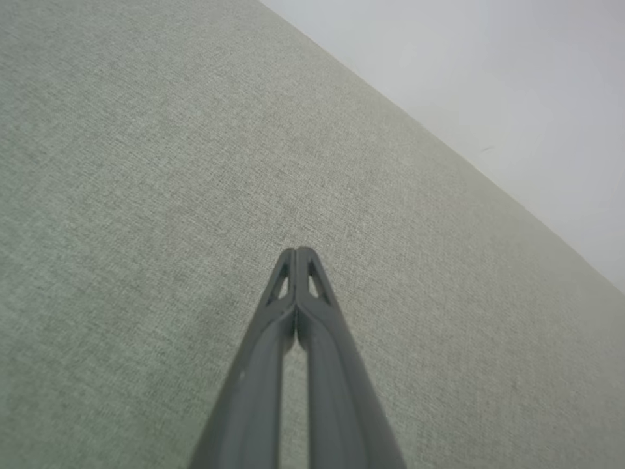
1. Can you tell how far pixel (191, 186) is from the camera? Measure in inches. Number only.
6.3
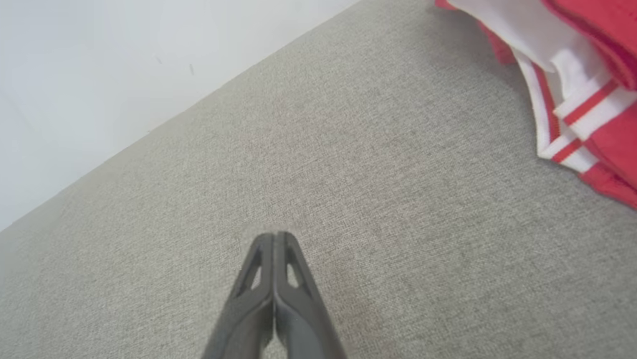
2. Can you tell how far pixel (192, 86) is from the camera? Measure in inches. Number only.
23.0
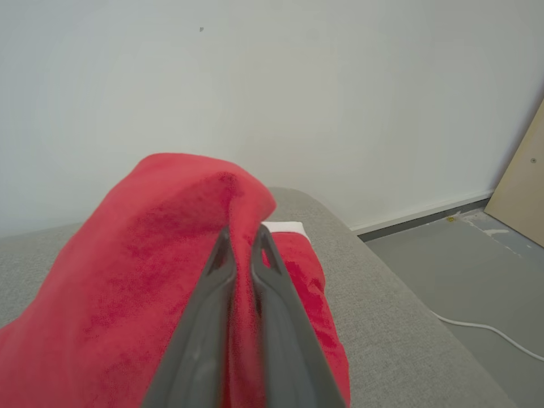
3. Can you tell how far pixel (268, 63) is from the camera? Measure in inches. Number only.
18.3
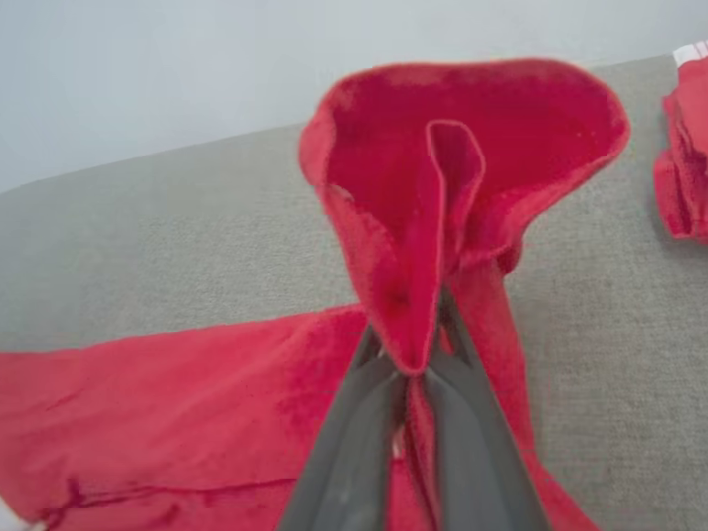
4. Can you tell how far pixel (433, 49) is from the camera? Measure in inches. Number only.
20.9
